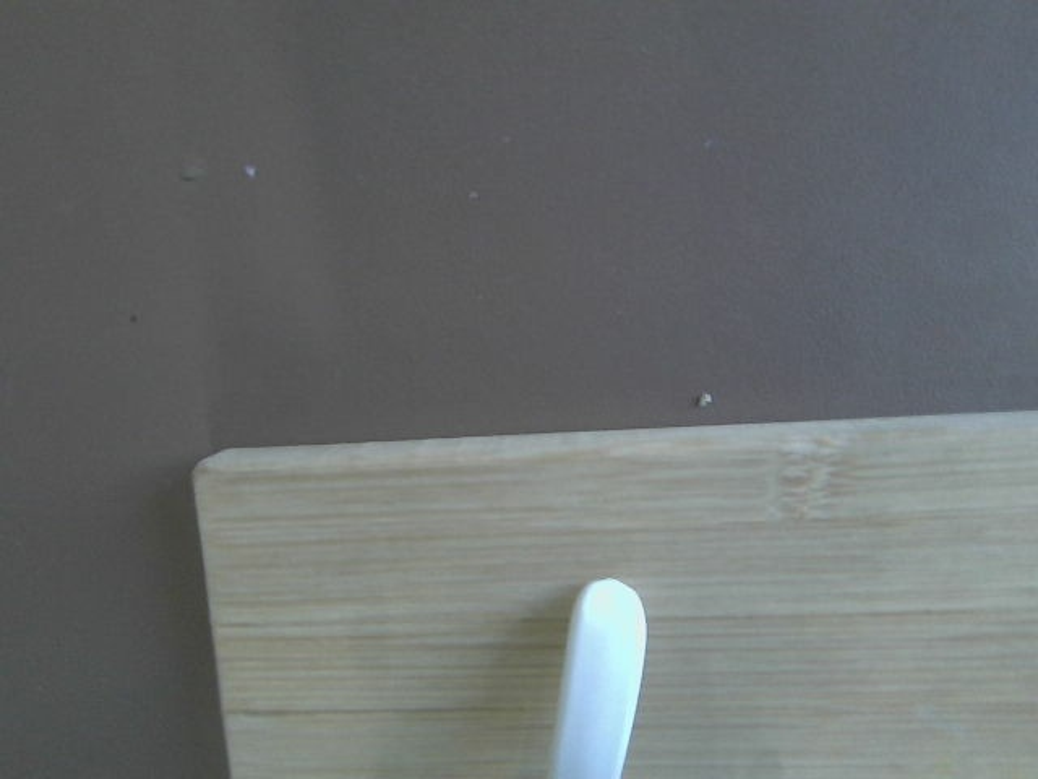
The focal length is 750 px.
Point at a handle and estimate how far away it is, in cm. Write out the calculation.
Position in the image: (607, 624)
Edges: (562, 676), (639, 687)
Apparent size = sqrt((639 - 562)^2 + (687 - 676)^2) = 78 px
True size ≈ 1.7 cm
Distance = focal length * true size / apparent size = 750 * 1.7 / 78 = 16.3 cm
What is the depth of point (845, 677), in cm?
17.3
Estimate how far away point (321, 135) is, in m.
0.183
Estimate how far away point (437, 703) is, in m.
0.182
